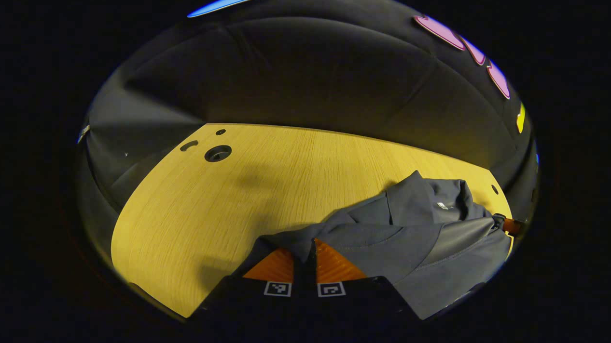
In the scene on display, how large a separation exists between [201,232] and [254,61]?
28.6 cm

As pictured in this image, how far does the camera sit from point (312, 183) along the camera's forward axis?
208 millimetres

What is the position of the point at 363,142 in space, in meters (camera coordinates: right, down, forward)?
(0.117, -0.066, 0.291)

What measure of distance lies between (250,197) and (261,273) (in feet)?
0.393

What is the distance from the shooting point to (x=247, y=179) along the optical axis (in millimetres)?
205

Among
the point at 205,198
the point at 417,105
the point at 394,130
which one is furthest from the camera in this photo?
the point at 394,130

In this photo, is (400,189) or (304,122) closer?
(400,189)

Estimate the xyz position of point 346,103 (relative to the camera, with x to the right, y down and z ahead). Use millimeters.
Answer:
(72, -135, 240)

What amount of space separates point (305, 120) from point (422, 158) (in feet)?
0.898

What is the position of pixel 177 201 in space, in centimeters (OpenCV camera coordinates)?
(-18.1, 4.7, 15.9)

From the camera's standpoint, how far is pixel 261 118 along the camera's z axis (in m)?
0.298

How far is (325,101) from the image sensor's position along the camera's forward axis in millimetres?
243

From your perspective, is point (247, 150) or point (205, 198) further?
point (247, 150)

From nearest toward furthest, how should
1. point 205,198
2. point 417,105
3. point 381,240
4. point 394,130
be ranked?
point 381,240 < point 205,198 < point 417,105 < point 394,130

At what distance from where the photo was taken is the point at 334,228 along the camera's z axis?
152 millimetres

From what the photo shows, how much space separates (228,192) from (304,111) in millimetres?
208

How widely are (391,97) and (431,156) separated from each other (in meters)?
0.205

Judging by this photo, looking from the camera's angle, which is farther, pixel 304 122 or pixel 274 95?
pixel 304 122

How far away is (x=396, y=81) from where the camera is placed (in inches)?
6.89

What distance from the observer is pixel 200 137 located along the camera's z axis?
0.932ft

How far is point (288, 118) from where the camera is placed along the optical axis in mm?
294

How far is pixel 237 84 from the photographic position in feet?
0.710

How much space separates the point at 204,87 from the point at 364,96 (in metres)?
0.305
